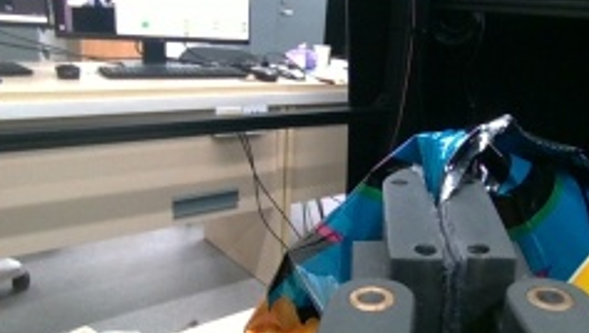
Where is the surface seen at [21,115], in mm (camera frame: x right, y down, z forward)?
(-579, -108, 1256)

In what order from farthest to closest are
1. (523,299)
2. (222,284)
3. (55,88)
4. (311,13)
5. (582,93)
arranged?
(311,13) → (222,284) → (55,88) → (582,93) → (523,299)

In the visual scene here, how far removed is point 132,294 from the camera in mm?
1855

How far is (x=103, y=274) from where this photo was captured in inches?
77.88

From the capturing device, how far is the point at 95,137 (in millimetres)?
1197

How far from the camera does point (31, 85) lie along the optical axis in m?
1.44

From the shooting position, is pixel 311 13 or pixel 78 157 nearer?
pixel 78 157

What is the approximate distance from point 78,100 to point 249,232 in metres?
0.83

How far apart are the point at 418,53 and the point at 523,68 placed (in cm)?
30.1

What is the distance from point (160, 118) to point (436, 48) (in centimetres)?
79.6

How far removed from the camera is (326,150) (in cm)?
187.5

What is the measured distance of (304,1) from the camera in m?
4.41

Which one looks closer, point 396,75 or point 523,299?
point 523,299

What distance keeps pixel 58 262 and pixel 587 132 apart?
1.81m

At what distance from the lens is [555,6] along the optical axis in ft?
4.02

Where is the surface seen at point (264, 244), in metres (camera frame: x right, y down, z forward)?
(-0.097, 0.275, 1.921)

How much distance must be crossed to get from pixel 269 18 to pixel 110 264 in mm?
2753

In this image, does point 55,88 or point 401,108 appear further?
point 401,108

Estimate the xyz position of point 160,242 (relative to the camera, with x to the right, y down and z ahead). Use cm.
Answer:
(-52.7, 30.6, 225.7)

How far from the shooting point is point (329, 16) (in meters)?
2.42

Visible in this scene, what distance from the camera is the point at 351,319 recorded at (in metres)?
0.07

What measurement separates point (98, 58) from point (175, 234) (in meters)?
0.77

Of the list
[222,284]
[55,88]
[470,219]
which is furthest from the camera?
[222,284]
